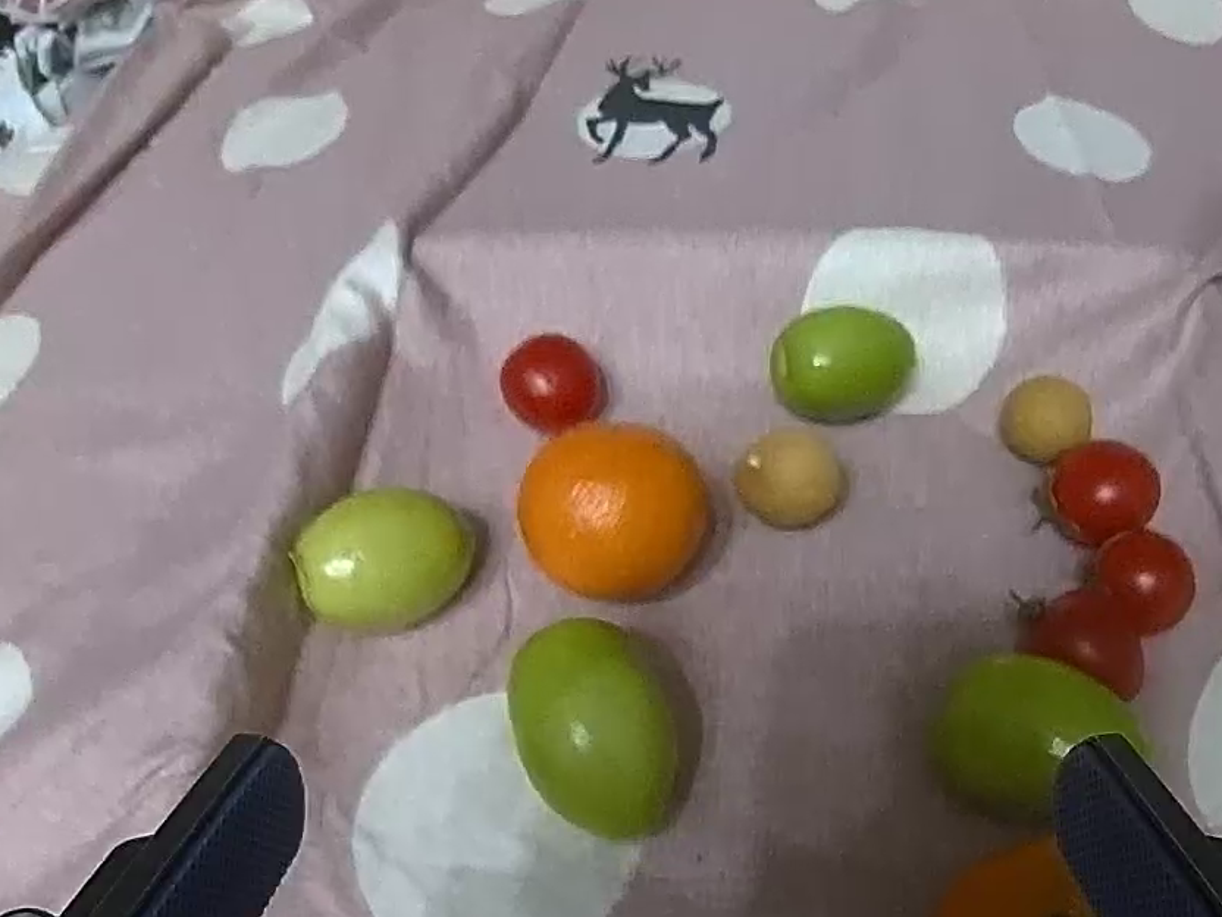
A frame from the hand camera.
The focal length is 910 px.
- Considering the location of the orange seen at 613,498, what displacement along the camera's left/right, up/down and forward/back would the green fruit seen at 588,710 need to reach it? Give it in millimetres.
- 4 millimeters right; 43 millimeters up; 24 millimeters forward
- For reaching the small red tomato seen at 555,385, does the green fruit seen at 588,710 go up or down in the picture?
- up
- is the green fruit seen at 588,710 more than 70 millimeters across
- nope
